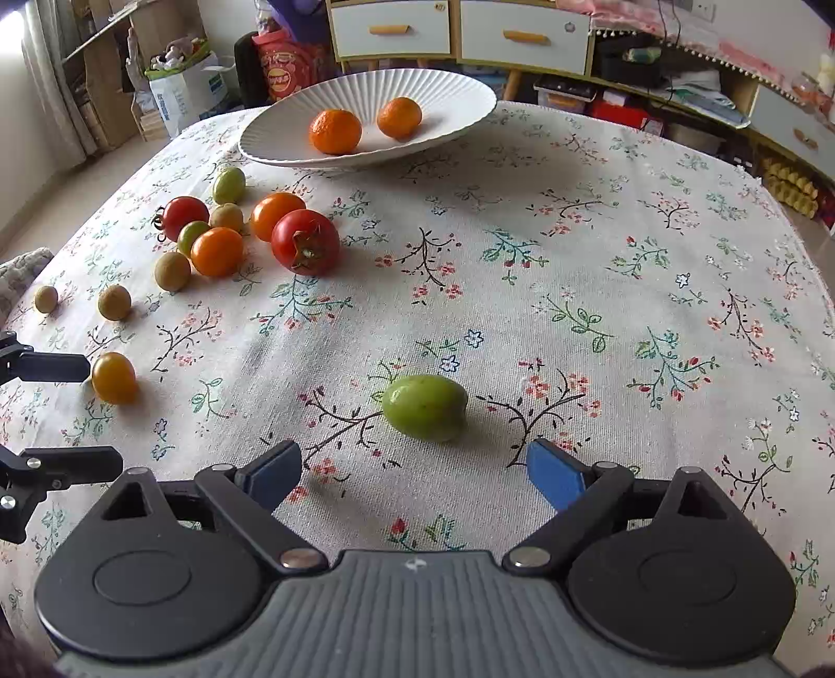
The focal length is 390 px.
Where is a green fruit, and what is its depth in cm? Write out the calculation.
Pixel: (426, 407)
Edge pixels: (381, 404), (465, 411)
Size in pixels = sqrt((465 - 381)^2 + (411 - 404)^2) = 84 px
True size ≈ 3.3 cm
Distance = focal length * true size / size in pixels = 390 * 3.3 / 84 = 15.3 cm
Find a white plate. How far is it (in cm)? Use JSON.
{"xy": [444, 94], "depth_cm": 29.2}
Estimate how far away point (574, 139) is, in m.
0.299
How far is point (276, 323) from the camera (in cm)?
19.6
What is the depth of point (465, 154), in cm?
28.3
